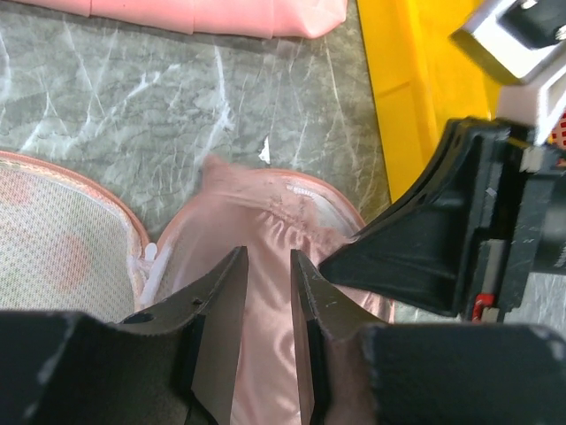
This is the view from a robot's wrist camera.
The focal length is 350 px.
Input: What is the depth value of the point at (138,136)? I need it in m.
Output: 0.213
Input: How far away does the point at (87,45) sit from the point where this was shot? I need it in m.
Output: 0.200
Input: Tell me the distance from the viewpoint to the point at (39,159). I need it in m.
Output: 0.184
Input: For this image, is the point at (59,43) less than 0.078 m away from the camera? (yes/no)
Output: no
